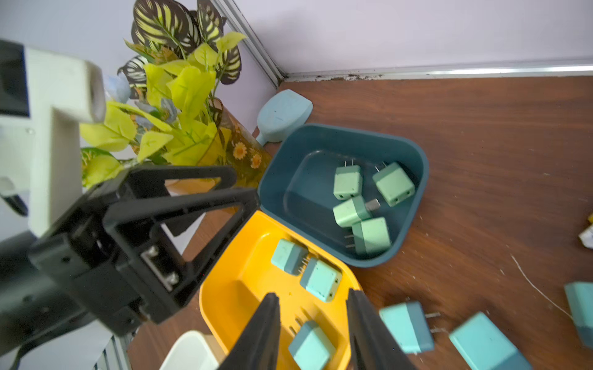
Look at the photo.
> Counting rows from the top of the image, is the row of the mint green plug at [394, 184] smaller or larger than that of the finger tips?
The row number is smaller for the mint green plug at [394, 184].
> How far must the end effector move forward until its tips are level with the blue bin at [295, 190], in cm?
The remaining forward travel before the fingers are even with the blue bin at [295, 190] is 30.7 cm.
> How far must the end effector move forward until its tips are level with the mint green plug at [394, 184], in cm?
The remaining forward travel before the fingers are even with the mint green plug at [394, 184] is 20.1 cm.
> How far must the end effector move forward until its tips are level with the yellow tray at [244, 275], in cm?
The remaining forward travel before the fingers are even with the yellow tray at [244, 275] is 20.8 cm.
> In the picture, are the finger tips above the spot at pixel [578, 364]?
Yes.
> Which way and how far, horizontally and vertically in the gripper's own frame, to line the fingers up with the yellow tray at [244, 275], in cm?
The in-plane displacement from the gripper axis to the yellow tray at [244, 275] amounts to 11.4 cm left and 21.8 cm down.
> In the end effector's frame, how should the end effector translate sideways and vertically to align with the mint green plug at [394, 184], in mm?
To center the mint green plug at [394, 184] on the tool axis, the gripper moves 122 mm right and 40 mm down.
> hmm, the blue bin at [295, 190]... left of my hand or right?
To line up with the blue bin at [295, 190], the gripper must shift left.
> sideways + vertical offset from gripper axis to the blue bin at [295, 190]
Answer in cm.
To center the blue bin at [295, 190] on the tool axis, the gripper moves 2.3 cm left and 10.6 cm down.
